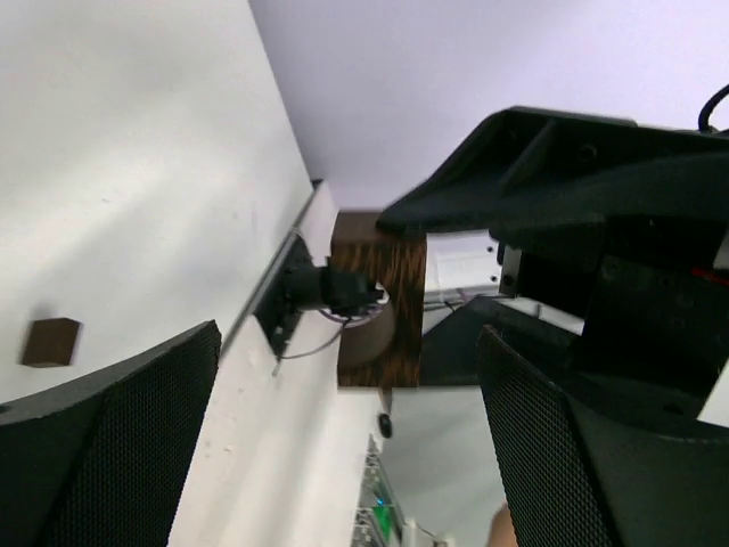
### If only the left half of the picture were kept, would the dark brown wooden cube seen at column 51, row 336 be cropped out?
no

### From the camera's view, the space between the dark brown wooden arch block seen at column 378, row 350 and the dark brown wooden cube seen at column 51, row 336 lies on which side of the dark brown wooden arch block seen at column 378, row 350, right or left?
left

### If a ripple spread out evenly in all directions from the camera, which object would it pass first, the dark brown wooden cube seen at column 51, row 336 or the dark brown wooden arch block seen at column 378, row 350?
the dark brown wooden arch block

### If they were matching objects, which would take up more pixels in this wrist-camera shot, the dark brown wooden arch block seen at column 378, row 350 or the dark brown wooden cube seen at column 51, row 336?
the dark brown wooden arch block

